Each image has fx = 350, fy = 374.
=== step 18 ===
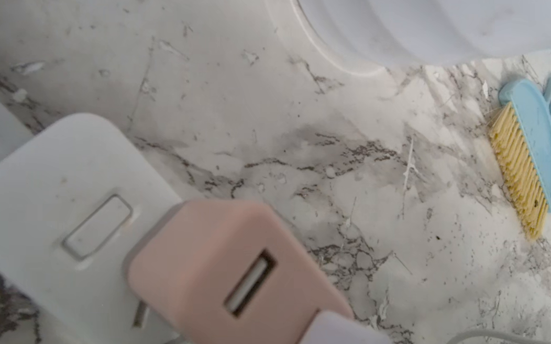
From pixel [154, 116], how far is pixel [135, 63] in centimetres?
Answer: 1.8 centimetres
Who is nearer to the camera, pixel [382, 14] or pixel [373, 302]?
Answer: pixel [382, 14]
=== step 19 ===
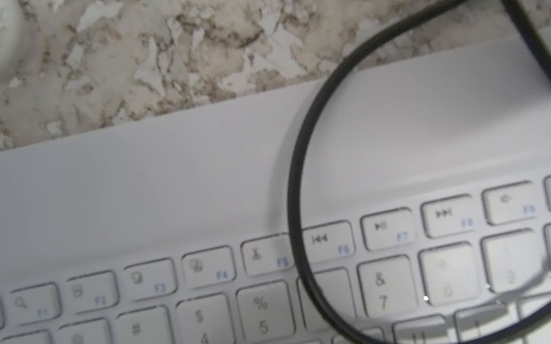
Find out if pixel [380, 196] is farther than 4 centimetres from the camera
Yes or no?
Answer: yes
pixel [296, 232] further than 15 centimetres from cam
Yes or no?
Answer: no
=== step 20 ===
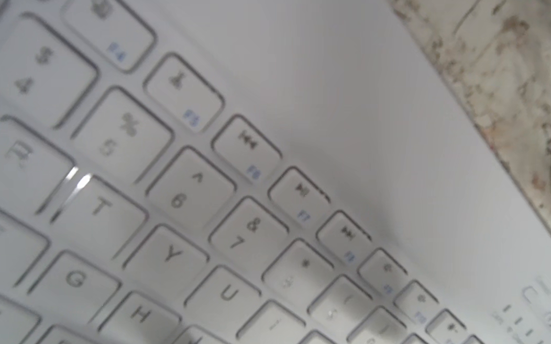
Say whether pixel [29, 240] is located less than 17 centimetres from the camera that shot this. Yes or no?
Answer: yes
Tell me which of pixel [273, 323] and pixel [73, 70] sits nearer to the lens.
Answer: pixel [73, 70]
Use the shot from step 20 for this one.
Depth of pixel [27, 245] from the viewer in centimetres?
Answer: 8.1 centimetres
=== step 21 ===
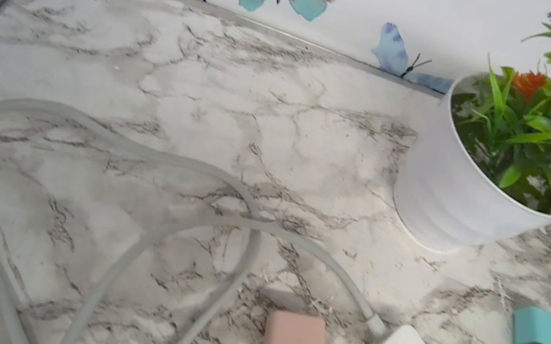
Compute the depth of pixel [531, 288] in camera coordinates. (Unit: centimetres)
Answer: 34.3 centimetres
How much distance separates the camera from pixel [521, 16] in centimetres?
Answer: 38.0 centimetres
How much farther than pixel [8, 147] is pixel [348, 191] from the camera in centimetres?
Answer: 5.8 centimetres
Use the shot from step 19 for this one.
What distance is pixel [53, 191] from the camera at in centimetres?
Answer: 10.0 centimetres
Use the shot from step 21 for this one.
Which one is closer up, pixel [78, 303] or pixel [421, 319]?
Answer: pixel [78, 303]
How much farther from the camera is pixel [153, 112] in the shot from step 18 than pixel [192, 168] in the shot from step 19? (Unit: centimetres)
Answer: 3.5 centimetres
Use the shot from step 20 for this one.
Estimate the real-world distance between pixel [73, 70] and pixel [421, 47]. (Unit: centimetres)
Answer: 7.6 centimetres
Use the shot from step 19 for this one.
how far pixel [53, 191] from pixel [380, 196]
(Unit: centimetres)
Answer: 8.7 centimetres
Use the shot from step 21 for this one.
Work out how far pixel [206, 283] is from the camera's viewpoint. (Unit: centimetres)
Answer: 27.4 centimetres
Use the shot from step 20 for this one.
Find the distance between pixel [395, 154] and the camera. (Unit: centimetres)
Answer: 8.8 centimetres
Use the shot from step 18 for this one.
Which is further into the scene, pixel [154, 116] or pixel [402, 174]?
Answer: pixel [402, 174]
